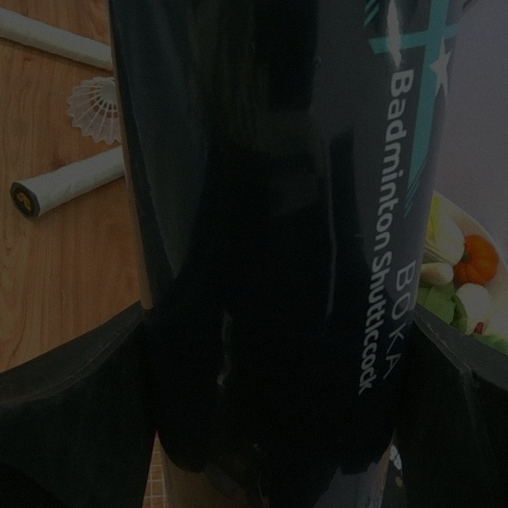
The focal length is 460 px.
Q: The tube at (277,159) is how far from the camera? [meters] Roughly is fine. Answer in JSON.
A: {"estimate_m": 0.07}
